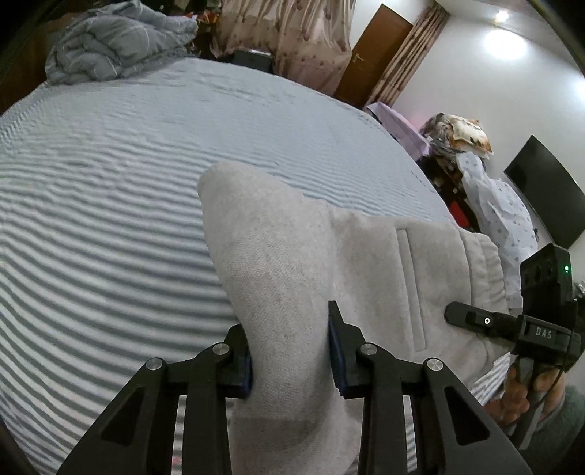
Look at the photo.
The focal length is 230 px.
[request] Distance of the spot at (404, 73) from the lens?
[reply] 218.1 centimetres
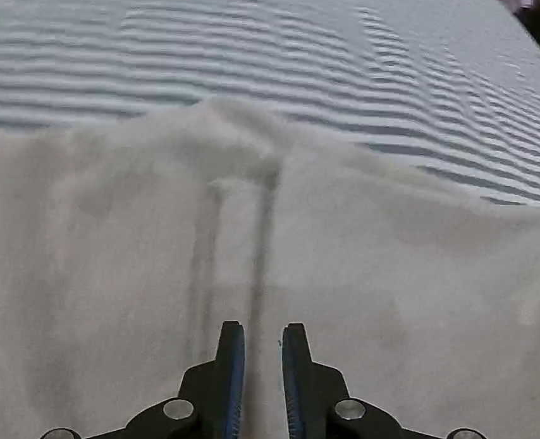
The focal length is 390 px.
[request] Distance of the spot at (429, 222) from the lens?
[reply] 20.3 centimetres
